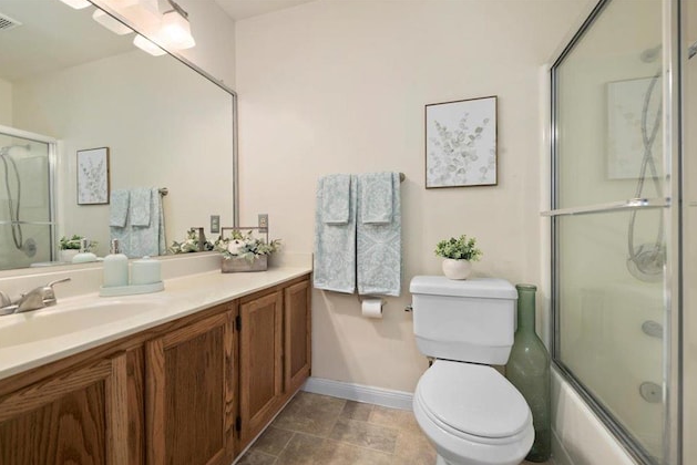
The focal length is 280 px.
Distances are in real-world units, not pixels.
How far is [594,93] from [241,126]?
2.01m

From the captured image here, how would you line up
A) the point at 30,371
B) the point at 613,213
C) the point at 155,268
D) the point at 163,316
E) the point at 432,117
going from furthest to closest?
the point at 432,117
the point at 155,268
the point at 613,213
the point at 163,316
the point at 30,371

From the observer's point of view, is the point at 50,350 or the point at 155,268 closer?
the point at 50,350

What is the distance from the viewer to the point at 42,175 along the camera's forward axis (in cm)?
108

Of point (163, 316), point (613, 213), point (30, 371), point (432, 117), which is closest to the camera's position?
point (30, 371)

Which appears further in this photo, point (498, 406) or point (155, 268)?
point (155, 268)

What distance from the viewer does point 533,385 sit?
4.39 feet

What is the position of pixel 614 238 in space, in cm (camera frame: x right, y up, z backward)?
(105, -2, -111)

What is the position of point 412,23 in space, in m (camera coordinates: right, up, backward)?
(0.38, 1.23, -1.66)

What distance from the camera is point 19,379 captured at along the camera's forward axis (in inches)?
22.6

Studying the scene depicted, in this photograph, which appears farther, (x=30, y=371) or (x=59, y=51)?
(x=59, y=51)

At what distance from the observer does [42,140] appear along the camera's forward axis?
3.53ft

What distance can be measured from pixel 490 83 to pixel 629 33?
580 mm

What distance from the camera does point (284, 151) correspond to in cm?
191

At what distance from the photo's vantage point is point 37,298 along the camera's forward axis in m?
0.93

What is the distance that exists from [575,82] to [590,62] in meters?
0.09

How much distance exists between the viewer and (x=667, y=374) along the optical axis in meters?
0.73

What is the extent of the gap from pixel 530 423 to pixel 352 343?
1.02m

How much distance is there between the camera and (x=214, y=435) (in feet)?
3.50

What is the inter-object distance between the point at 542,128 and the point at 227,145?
1.91m

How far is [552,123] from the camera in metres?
1.46

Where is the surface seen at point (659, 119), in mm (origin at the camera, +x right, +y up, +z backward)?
(920, 336, -835)

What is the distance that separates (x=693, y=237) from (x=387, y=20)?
1815 millimetres
